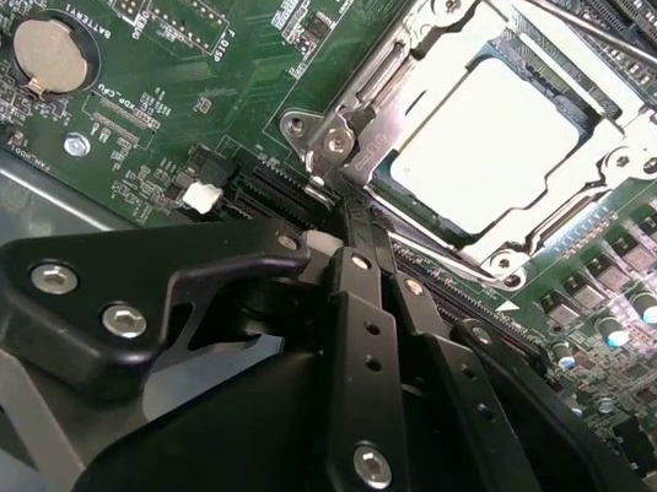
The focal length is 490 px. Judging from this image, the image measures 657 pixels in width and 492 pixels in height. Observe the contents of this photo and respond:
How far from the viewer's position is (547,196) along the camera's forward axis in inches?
5.88

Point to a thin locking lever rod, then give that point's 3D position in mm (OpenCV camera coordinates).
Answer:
(601,36), at (72, -55, 129)

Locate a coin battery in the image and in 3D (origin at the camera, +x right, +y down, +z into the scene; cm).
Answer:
(49, 53), at (-7.6, -5.3, 13.1)

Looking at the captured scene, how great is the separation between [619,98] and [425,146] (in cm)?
5.5

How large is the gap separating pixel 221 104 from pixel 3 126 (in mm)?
69

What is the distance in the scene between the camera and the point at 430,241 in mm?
163

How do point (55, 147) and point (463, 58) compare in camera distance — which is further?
point (55, 147)

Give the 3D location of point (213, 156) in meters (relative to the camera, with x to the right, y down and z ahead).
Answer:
(-0.032, -0.025, 0.136)

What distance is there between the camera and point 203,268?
88mm

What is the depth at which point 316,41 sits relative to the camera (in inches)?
5.26

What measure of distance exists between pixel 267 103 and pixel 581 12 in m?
0.087

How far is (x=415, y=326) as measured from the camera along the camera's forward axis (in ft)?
0.346

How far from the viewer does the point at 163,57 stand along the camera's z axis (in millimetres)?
137

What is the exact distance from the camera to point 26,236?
0.143 meters

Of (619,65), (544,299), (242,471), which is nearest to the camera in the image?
(242,471)

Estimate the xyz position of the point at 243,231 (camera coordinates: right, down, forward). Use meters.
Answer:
(-0.018, -0.003, 0.104)

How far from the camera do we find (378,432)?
68 mm

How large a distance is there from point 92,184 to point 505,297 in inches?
5.87

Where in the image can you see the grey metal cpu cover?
(625,166)

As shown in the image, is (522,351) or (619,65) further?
(522,351)
